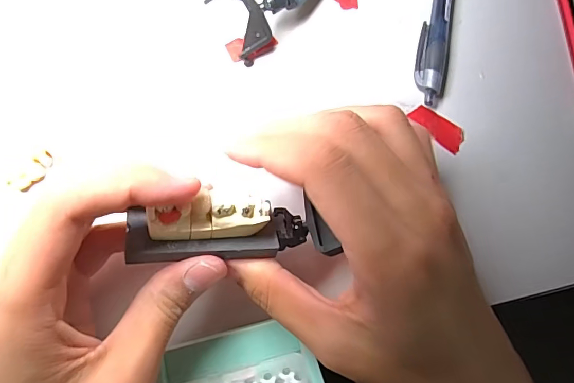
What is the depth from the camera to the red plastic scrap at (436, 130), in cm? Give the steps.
Edges: (409, 112), (459, 149)
True size across the line of sight ≈ 3.6 cm
Apparent size = √((459 − 409)² + (149 − 112)²) = 62 px
Focal length ≈ 410 px
Distance = focal length × true size ÷ apparent size = 410 × 3.6 ÷ 62 = 23.8 cm
